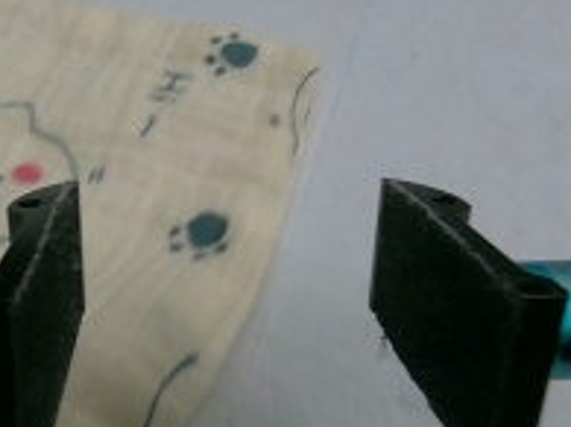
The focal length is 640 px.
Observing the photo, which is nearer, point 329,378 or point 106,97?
point 329,378

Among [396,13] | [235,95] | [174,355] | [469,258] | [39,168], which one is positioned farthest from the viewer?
[396,13]

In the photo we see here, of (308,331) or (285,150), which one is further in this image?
(285,150)

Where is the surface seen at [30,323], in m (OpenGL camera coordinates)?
(-0.029, -0.013, -0.070)

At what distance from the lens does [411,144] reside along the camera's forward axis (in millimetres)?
187

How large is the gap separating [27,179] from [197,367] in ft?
0.22

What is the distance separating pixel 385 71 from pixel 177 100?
2.56 inches

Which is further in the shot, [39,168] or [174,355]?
[39,168]

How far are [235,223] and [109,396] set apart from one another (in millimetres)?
54

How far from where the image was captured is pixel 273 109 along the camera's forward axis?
0.616ft

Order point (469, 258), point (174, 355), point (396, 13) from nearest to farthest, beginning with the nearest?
point (469, 258) → point (174, 355) → point (396, 13)

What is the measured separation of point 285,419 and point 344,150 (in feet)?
0.26

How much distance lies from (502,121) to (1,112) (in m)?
0.14

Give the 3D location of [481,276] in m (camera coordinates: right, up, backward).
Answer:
(0.022, -0.007, -0.077)

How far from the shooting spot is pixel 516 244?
0.17m

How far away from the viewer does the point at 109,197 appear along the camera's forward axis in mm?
161

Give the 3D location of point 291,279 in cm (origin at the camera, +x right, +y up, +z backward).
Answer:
(0.1, -1.6, -15.6)

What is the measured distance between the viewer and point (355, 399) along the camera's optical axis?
5.59 inches

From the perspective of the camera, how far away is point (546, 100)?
0.20 metres

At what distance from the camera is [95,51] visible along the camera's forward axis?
0.19 meters

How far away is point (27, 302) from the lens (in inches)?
2.72

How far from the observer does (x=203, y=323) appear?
0.15 m

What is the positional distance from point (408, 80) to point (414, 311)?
12.4 cm
